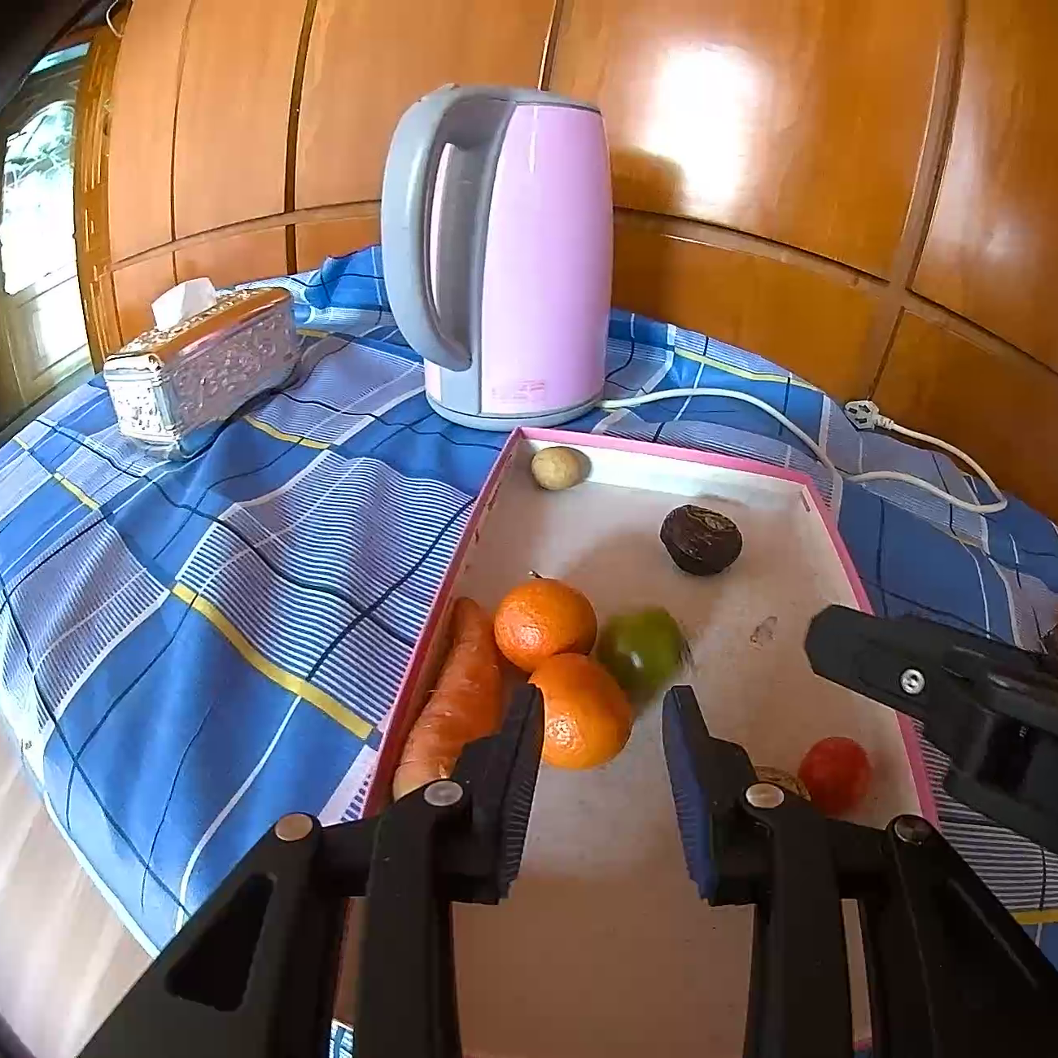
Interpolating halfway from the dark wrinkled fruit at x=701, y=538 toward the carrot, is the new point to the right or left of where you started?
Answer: left
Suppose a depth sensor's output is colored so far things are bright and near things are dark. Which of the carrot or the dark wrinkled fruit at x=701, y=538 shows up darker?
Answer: the carrot
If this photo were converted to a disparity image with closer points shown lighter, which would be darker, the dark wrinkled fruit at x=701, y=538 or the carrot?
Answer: the dark wrinkled fruit
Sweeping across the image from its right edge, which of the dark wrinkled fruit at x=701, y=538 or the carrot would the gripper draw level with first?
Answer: the dark wrinkled fruit
